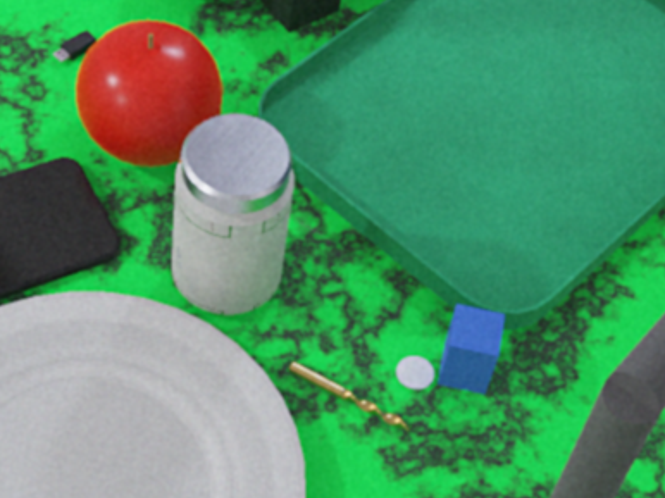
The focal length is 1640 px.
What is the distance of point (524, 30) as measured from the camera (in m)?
1.035

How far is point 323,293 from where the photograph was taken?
90.6 centimetres

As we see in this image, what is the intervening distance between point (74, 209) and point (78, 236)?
0.019 m

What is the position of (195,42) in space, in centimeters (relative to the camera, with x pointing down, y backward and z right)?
(-11.5, -91.3, -7.6)

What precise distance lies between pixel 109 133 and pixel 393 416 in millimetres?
220

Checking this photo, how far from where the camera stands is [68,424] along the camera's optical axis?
83.8cm

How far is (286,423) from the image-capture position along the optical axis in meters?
0.837

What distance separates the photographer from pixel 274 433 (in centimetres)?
83.5

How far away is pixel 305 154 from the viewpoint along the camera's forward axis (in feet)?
3.145

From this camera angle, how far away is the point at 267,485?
82.0cm

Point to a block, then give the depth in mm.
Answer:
(471, 348), 849 mm

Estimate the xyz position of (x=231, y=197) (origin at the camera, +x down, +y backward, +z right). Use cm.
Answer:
(-2.5, -80.6, -5.0)

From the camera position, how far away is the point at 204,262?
33.48 inches
